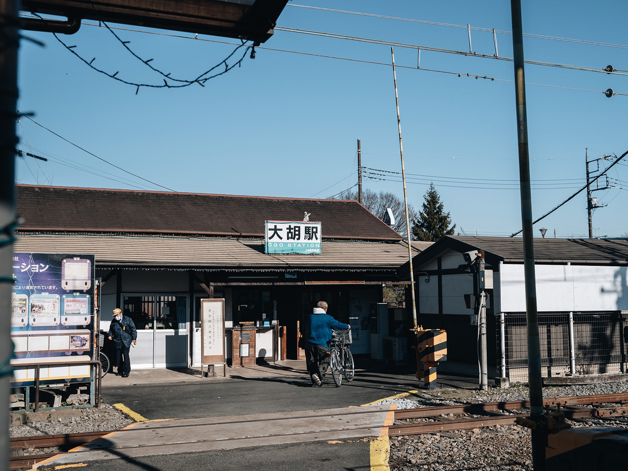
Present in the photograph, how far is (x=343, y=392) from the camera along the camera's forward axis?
12629 mm

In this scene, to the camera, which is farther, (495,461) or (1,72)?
(495,461)

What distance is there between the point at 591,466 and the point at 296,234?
1476 centimetres

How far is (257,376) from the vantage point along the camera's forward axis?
1537cm

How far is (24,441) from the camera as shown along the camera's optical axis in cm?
795

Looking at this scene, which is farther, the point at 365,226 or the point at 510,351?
the point at 365,226

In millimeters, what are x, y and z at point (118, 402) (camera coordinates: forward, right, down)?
(11691, -4108, 3506)

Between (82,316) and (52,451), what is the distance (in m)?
3.51

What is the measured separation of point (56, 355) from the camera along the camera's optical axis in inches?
422

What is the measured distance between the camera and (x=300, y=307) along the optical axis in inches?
758

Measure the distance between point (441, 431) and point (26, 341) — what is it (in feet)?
25.1

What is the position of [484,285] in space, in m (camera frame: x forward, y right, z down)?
(12.87, 3.82, 1.12)

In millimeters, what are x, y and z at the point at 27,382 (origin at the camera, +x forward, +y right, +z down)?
(10276, -5310, 2729)

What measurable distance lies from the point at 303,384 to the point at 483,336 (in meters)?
4.42

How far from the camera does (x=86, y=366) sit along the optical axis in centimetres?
1079

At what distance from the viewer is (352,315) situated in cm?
1986

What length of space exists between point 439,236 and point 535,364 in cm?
4649

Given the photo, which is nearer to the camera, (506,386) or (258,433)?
(258,433)

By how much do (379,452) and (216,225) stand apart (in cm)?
1449

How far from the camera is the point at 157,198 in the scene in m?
22.3

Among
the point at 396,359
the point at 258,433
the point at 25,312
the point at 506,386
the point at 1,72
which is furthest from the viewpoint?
the point at 396,359

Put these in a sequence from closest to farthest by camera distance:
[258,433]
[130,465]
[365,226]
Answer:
[130,465]
[258,433]
[365,226]

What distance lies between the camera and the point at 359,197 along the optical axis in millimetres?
41098
